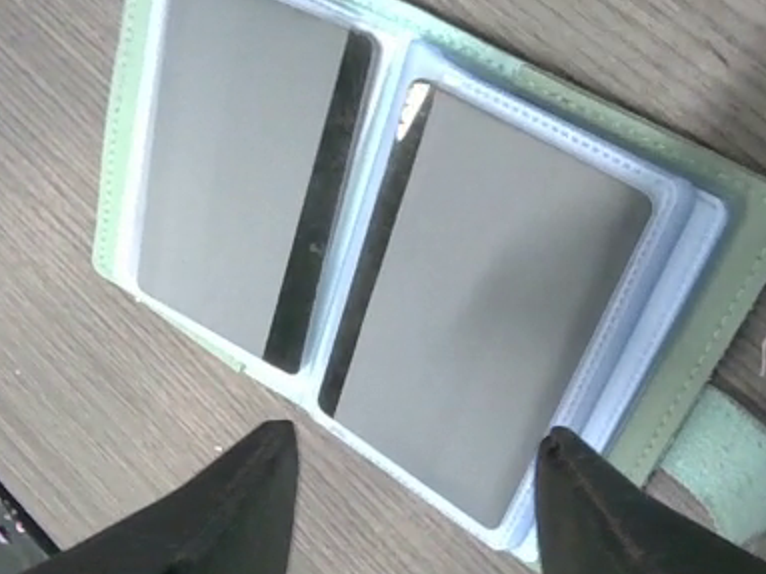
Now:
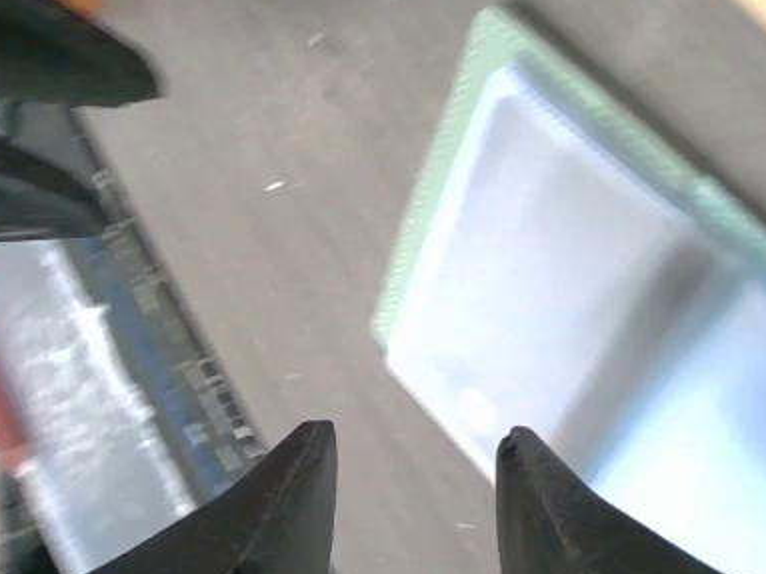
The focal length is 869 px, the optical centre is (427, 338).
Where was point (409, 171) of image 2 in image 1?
[101, 87]
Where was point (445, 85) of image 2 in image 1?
out of view
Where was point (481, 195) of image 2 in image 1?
[169, 63]
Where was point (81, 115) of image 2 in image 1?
out of view
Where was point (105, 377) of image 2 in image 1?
out of view
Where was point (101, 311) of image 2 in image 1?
out of view
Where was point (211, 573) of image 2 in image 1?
on the gripper
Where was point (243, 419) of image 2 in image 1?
out of view
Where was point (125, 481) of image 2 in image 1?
out of view
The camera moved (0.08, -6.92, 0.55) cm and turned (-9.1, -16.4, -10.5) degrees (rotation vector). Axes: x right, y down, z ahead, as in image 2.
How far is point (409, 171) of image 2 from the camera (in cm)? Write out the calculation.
Match in image 1: (101, 87)
Lens distortion: small
Corrected for the turn = (101, 87) rotated by (9.1, 16.4, 10.5) degrees = (414, -86)
Shift in y = -86 - 171 = -257 px
Pixels from centre = -86 - 338 = -424 px
Depth = (focal length · move down - pixels from centre · move ahead) / shift = (869 · (-6.92) - (-424) · 0.55) / (-257) = (-6013.48 - (-233.2)) / (-257) = -5780.28 / (-257) = 22.5 cm
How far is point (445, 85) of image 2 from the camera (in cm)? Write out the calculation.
Match in image 1: out of view, so can't triangulate
Depth ≈ 20.1 cm
